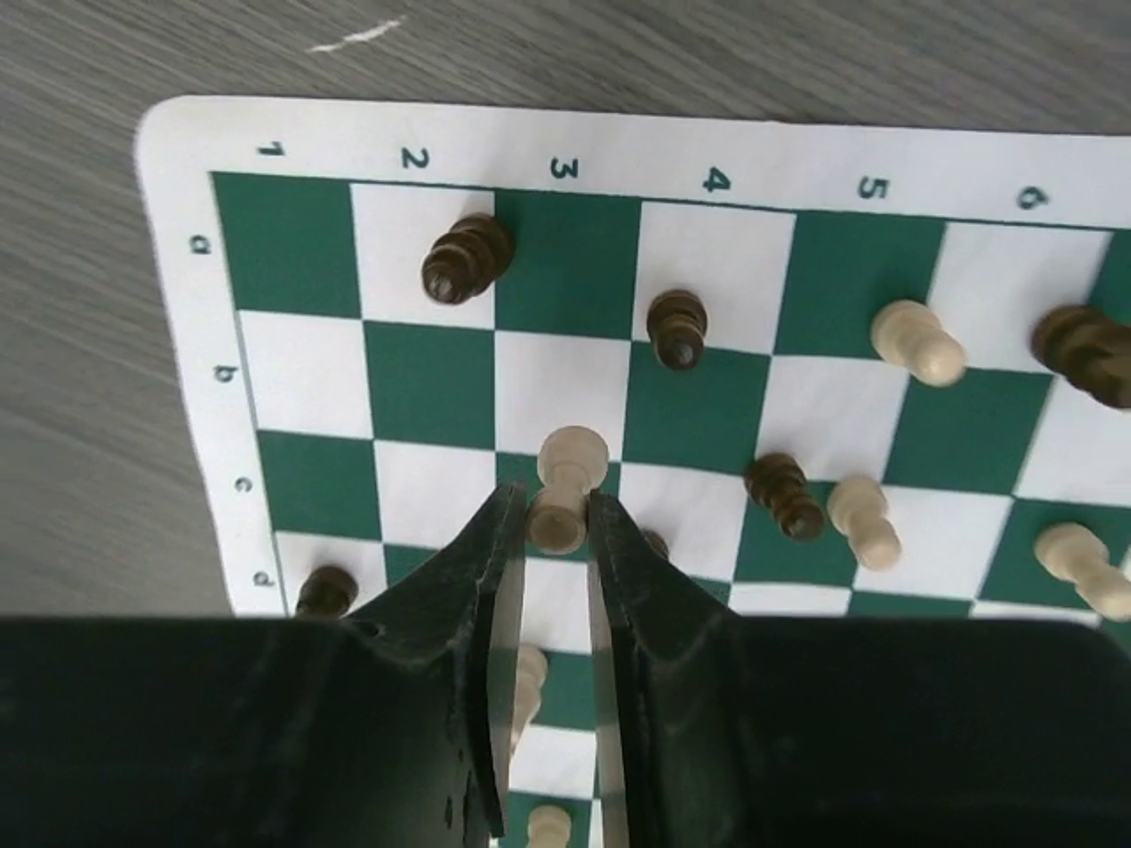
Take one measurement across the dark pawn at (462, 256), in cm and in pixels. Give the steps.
Actual size ≈ 1.5 cm
Edges: (443, 235), (488, 285)
Apparent size = √((488 - 443)² + (285 - 235)²) = 67 px
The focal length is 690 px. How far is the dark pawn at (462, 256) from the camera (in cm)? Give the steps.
Distance = focal length · actual size / apparent size = 690 · 1.5 / 67 = 15.4 cm
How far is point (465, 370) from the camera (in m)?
0.19
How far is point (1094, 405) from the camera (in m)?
0.18
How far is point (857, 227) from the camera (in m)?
0.17
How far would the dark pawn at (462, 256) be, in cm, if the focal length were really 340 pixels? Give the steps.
Distance = focal length · actual size / apparent size = 340 · 1.5 / 67 = 7.6 cm
